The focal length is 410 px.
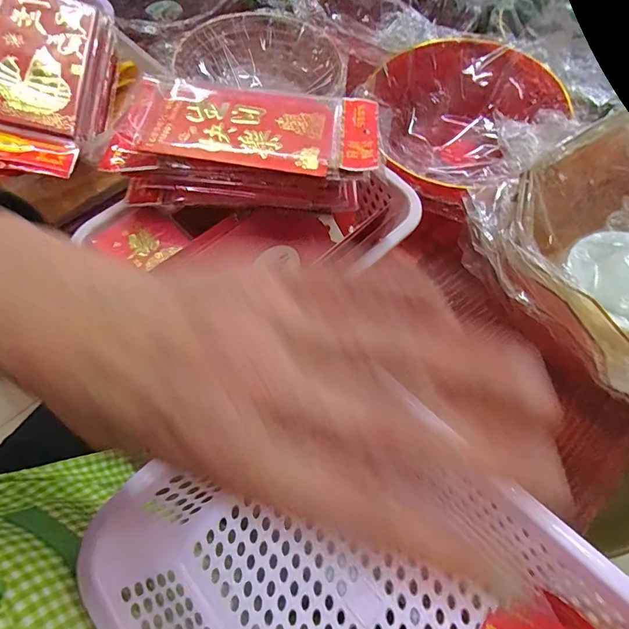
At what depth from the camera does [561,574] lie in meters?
0.269

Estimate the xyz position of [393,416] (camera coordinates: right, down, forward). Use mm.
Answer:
(20, 25, 102)

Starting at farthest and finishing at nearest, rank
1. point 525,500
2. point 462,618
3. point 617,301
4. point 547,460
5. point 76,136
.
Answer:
point 76,136
point 617,301
point 462,618
point 525,500
point 547,460

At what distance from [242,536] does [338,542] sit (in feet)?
0.268

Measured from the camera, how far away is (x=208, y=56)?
58.1cm

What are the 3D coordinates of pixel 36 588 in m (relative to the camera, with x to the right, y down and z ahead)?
(-0.172, 0.169, 0.253)

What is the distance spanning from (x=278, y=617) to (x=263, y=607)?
0.014 metres

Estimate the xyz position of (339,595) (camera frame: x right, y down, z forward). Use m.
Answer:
(0.019, 0.221, 0.320)

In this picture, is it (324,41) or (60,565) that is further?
(324,41)

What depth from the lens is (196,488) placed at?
33.0cm

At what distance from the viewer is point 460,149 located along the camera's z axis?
52.8 centimetres

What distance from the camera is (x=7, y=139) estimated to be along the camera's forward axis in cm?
38.8

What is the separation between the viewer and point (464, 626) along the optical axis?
0.305m

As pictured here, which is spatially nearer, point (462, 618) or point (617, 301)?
point (462, 618)

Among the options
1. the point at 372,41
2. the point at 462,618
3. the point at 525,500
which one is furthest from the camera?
the point at 372,41

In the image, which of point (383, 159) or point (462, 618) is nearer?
point (462, 618)

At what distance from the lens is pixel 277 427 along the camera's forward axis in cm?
10.2

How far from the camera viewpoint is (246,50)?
1.960ft

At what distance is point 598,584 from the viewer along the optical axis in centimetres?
25.0

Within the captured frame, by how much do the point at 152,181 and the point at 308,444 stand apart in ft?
1.151

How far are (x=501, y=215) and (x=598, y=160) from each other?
0.518ft

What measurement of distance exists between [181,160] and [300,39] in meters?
0.352

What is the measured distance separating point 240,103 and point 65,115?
18.5 cm
